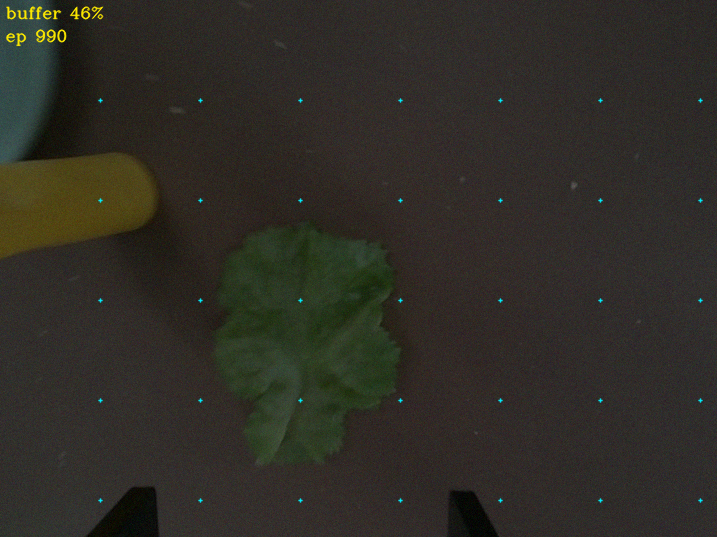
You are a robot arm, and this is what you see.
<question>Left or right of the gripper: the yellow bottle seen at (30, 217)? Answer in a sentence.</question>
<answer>Pretty sure it's left.</answer>
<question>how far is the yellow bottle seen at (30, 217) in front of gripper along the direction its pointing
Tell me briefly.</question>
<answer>7.7 centimeters from the fingertips.</answer>
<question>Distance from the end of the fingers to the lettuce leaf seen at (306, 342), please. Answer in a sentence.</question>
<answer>It measures 14.6 centimeters.</answer>
